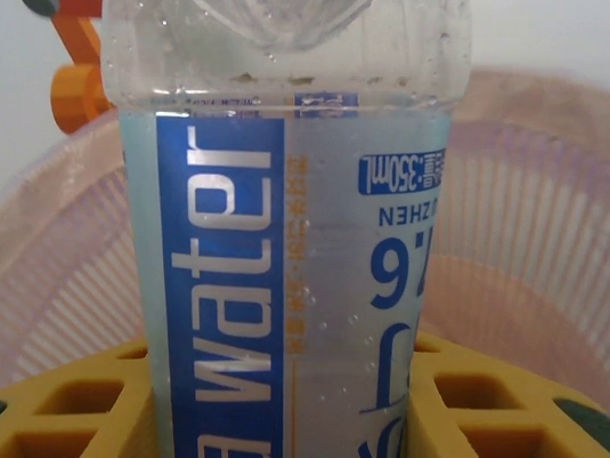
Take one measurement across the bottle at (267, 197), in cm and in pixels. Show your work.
True size ≈ 4.3 cm
Edge pixels: (130, 197), (437, 197)
Size in pixels = 437 - 130 = 307 px
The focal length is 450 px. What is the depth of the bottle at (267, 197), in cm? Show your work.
Distance from the camera = focal length * true size / size in pixels = 450 * 4.3 / 307 = 6.3 cm
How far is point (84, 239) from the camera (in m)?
0.210
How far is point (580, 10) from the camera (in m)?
0.278
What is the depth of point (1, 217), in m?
0.179
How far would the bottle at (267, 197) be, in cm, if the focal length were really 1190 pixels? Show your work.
Distance from the camera = focal length * true size / size in pixels = 1190 * 4.3 / 307 = 16.7 cm
